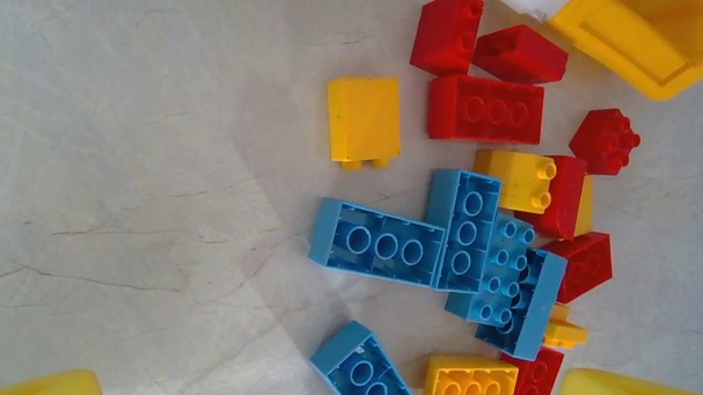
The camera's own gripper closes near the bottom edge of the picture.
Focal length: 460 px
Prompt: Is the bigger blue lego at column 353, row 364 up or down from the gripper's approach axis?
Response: For pointing at the bigger blue lego at column 353, row 364, the required vertical shift in gripper coordinates is down.

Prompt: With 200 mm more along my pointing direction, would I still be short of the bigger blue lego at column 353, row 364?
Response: no

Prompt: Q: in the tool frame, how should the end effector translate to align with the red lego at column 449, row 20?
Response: 59 mm right and 64 mm up should do it.

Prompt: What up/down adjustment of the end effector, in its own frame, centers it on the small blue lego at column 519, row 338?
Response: In gripper coordinates, the vertical correction needed to align with the small blue lego at column 519, row 338 is 102 mm down.

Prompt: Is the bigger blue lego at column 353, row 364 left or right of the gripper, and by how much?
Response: Maybe 13 mm right.

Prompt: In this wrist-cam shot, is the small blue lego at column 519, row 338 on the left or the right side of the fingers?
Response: For the small blue lego at column 519, row 338, it's right.

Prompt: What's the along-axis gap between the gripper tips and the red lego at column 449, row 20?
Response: Around 167 mm forward.

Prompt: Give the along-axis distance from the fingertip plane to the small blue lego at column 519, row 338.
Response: That'd be 135 mm.

